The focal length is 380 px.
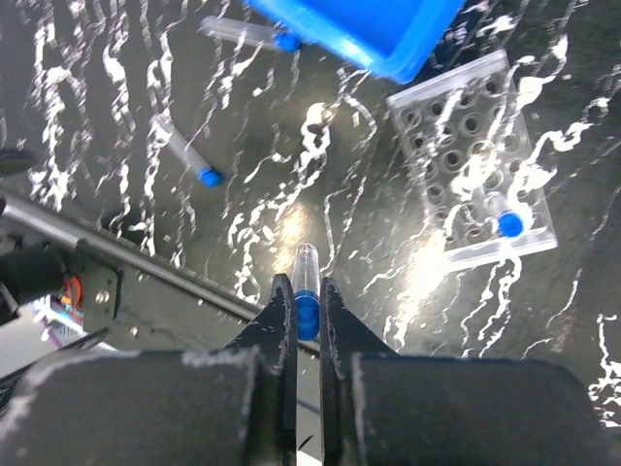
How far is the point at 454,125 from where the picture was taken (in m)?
0.28

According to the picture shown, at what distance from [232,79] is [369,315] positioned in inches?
9.56

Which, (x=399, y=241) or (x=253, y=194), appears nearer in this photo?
(x=399, y=241)

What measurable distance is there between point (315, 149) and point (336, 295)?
22.2cm

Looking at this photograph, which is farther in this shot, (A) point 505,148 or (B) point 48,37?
(B) point 48,37

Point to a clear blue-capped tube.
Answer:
[307, 277]

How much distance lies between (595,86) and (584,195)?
0.07m

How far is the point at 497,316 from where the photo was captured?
307mm

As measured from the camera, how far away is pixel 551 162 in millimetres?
267

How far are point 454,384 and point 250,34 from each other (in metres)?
0.34

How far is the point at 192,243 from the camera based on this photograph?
1.289 feet

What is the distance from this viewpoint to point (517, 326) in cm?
30.4

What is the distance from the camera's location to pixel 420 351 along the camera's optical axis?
1.111ft

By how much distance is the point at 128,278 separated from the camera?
0.43 metres

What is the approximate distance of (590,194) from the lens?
26.4 cm

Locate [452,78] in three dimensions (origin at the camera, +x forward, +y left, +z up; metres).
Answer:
(0.273, -0.100, 0.115)

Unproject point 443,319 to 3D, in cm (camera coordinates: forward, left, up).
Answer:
(32.4, -11.1, -7.1)

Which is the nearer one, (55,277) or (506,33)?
(506,33)

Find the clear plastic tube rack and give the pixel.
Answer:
(475,175)
